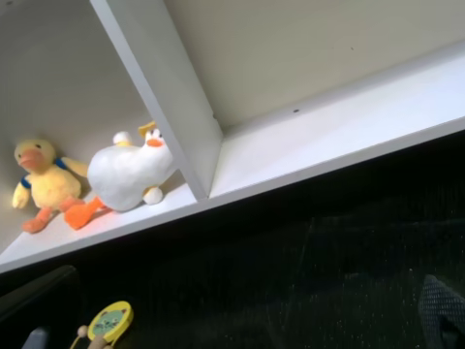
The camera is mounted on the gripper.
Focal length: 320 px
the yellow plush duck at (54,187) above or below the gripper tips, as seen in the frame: Above.
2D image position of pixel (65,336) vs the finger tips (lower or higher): Lower.
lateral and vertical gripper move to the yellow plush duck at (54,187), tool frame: 25.7 cm to the left; 15.0 cm down.
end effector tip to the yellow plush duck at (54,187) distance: 42.8 cm.
